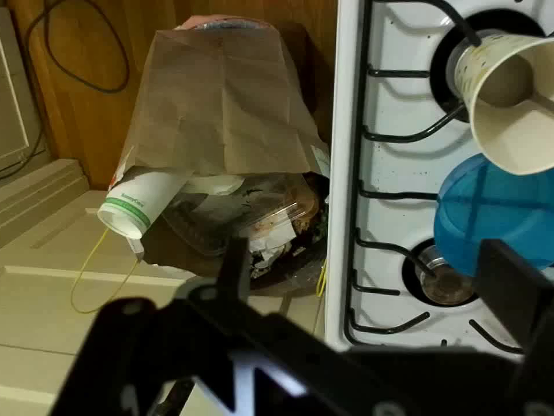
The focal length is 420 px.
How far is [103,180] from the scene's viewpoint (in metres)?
1.549

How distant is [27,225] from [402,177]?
1.264 metres

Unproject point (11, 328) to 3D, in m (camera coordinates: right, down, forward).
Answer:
(-0.588, 0.267, 0.947)

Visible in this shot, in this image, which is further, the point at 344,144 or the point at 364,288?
the point at 364,288

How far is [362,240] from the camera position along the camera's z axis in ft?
1.541

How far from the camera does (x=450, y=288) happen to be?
0.455 m

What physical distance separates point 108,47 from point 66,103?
10.66 inches

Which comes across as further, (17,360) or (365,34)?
(17,360)

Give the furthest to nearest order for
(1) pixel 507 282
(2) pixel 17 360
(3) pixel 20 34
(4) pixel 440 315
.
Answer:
1. (3) pixel 20 34
2. (2) pixel 17 360
3. (4) pixel 440 315
4. (1) pixel 507 282

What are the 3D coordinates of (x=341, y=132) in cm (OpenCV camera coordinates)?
(5.8, -6.8, 38.3)

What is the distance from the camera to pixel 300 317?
813 mm

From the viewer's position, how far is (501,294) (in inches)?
5.54

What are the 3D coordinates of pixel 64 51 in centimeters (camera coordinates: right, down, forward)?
(-67.2, -49.6, 134.9)

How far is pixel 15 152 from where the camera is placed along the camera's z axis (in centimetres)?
136.9

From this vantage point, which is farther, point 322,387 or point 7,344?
point 7,344

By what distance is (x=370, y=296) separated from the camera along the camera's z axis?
1.665 feet

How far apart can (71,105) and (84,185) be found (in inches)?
11.46

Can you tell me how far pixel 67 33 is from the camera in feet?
4.329

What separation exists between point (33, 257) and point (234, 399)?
1273mm

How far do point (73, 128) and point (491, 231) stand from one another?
144.3 cm

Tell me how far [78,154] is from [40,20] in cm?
43.7

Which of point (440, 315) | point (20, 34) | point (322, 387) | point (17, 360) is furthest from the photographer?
point (20, 34)

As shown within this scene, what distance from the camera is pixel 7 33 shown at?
4.270 feet
